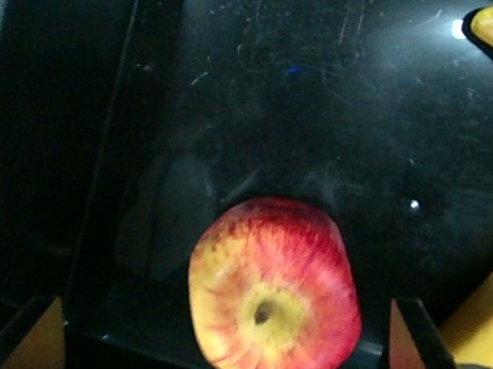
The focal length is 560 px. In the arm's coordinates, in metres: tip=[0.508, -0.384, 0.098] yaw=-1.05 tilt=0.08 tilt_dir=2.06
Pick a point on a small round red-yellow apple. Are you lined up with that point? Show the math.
Small round red-yellow apple: pixel (276, 313)
Spot straight below the gripper: (242, 286)
Offset right in the picture ~ 0.012 m
Offset up in the picture ~ -0.010 m
Picture right, in the arm's axes = (cos(yaw), sin(yaw)) = (cos(-1.05), sin(-1.05)) = (0.498, -0.867)
Picture up, in the arm's axes = (-sin(yaw), cos(yaw)) = (0.867, 0.498)
Move = offset right * picture right + offset up * picture up = 0.012 * (0.498, -0.867) + (-0.010) * (0.867, 0.498) = (-0.003, -0.015) m
New position = tip + move = (0.508, -0.384) + (-0.003, -0.015) = (0.505, -0.399) m
Length of the move = sqrt((-0.003)**2 + (-0.015)**2) = 0.015 m
Lined up (within 0.02 m)? 0.015 < 0.02, so yes
